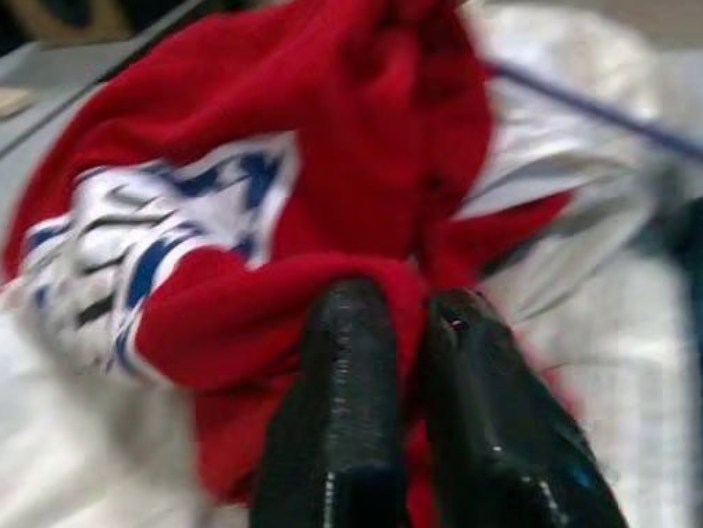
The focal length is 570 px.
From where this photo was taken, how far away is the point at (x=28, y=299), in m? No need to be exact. 0.24 m
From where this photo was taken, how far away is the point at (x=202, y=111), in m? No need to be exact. 0.21 m
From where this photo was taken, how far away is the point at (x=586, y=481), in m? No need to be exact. 0.06 m
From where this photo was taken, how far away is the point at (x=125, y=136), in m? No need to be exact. 0.23 m
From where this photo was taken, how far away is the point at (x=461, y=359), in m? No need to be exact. 0.07 m
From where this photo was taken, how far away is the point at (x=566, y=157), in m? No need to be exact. 0.24 m
